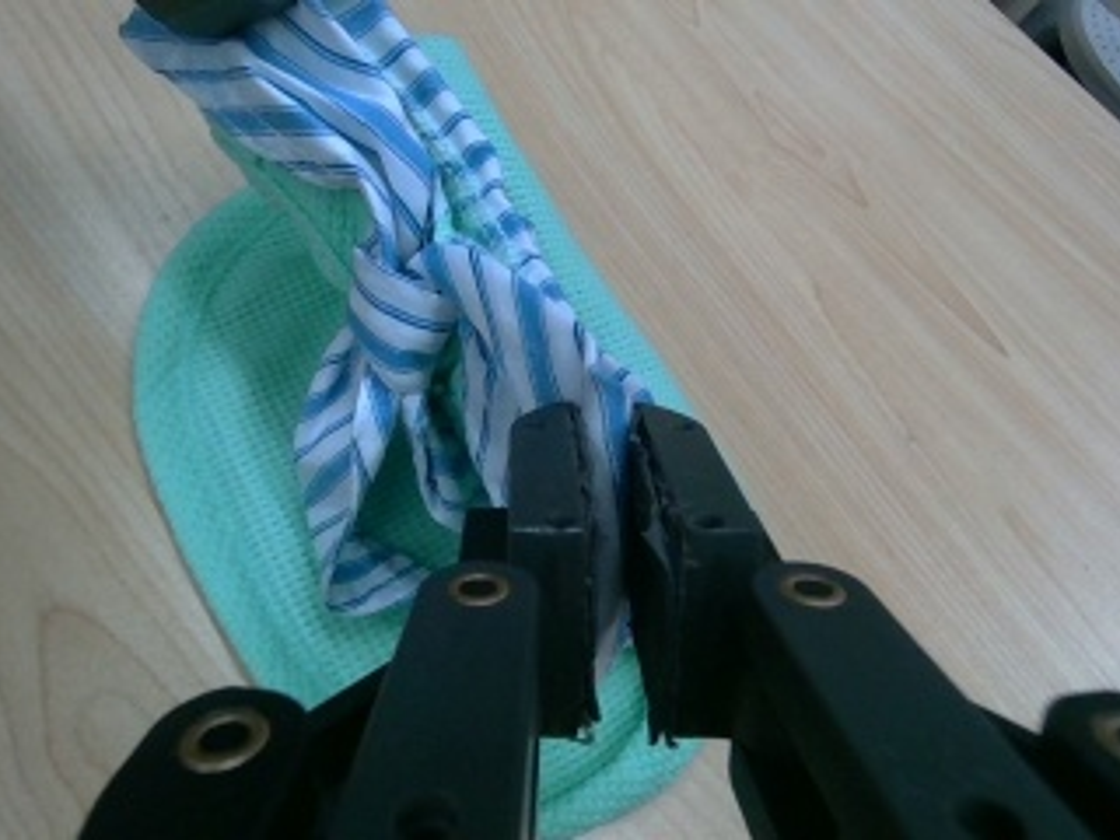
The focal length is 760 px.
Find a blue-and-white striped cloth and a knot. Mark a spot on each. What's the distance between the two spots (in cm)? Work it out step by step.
Blue-and-white striped cloth: at (320, 85), depth: about 10.5 cm
Knot: at (400, 313), depth: about 10.4 cm
Difference across the image: about 3.3 cm
Depth difference = 10.5 - 10.4 = 0.1 cm
Straight-line distance = sqrt(difference across the image^2 + depth difference^2) = sqrt(3.3^2 + 0.1^2) = 3.3 cm
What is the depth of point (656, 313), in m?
0.227
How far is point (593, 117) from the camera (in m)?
0.259
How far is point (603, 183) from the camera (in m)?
0.246
